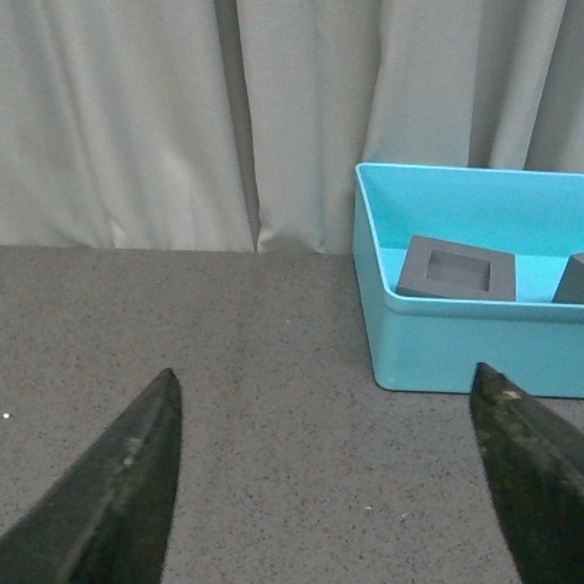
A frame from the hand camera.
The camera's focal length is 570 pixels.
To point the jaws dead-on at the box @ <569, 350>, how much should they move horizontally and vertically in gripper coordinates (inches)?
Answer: 8.7 right and 7.6 down
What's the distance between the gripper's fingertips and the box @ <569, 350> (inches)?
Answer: 15.5
